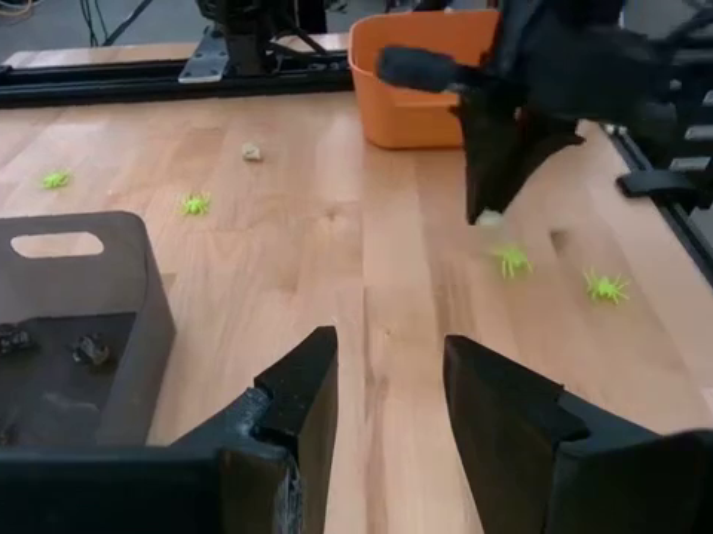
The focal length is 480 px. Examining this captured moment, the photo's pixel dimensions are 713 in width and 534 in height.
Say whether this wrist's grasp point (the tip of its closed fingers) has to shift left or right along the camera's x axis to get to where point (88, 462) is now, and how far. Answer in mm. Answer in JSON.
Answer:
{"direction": "left", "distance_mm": 26}

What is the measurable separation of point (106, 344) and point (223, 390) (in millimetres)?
87

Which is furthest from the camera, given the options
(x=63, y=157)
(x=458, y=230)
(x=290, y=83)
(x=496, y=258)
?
(x=290, y=83)

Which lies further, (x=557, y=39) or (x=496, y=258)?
(x=496, y=258)

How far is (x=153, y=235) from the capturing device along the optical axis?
0.388 metres

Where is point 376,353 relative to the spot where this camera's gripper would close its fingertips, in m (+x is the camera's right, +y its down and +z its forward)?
(0.006, 0.034, 0.190)

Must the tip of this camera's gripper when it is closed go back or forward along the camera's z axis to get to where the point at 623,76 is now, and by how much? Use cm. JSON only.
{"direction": "forward", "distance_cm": 12.0}

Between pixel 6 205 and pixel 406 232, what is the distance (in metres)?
0.362

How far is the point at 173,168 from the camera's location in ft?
1.497

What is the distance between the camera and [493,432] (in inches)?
3.03

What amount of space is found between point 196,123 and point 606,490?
538mm

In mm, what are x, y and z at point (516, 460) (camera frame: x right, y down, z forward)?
(23, 28, 69)

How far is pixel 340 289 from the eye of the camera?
339mm

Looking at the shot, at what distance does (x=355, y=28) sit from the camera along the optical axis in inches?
18.54

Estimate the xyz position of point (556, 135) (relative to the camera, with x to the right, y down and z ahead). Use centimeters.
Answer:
(12.1, -8.0, 29.6)

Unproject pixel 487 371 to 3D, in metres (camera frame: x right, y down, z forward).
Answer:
(0.022, 0.017, 0.081)

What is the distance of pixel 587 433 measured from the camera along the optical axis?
6.0 centimetres

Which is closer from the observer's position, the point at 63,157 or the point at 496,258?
the point at 496,258

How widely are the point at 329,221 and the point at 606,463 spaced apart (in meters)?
0.350

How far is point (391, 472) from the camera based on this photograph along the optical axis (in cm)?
24.7

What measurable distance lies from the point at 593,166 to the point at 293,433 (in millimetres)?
443

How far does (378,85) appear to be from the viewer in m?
0.415

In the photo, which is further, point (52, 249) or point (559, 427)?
point (52, 249)

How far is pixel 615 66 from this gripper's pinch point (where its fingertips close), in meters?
0.201

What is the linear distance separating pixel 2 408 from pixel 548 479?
1.066 feet

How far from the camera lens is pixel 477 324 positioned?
0.313 metres

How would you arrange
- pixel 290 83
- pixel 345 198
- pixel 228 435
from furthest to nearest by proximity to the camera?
pixel 290 83 → pixel 345 198 → pixel 228 435
